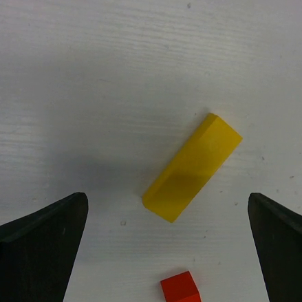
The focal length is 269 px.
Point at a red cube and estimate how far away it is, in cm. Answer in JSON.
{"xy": [181, 297], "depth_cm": 19.6}
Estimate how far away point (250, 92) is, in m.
0.180
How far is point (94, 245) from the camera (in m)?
0.187
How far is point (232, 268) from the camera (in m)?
0.230
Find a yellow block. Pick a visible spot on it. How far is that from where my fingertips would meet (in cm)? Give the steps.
Where the fingertips would meet: pixel (165, 211), depth ≈ 14.8 cm
Yellow block: pixel (193, 167), depth ≈ 17.3 cm
Ahead = object depth - fingertip depth = 17.3 - 14.8 = 2.5 cm
Right of the fingertips ≈ 1.7 cm
Down from the fingertips ≈ -2.4 cm
Distance = sqrt(ahead^2 + right^2 + down^2) = sqrt(2.5^2 + 1.7^2 + (-2.4)^2) = 3.9 cm
